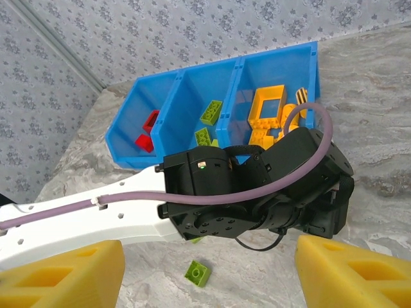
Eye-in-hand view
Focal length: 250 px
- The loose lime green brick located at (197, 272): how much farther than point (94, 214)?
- Approx. 20.1 cm
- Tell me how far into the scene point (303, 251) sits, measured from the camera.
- Approx. 8.6 cm
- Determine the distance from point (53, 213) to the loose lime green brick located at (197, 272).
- Approx. 27.5 cm
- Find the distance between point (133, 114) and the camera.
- Approx. 65.6 cm
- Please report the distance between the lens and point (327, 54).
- Approx. 59.8 cm
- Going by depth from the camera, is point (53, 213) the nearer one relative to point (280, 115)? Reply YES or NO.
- YES
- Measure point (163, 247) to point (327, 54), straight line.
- Approx. 57.7 cm
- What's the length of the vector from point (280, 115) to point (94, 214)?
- Approx. 41.5 cm
